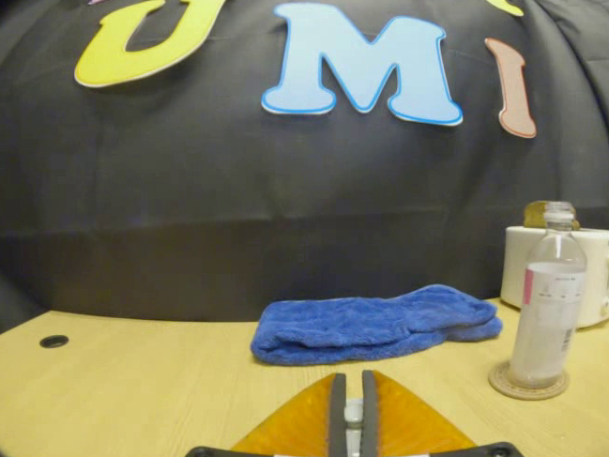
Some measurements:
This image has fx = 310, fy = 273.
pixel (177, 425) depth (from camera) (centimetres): 20
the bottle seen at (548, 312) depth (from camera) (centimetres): 19
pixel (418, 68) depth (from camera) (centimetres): 50
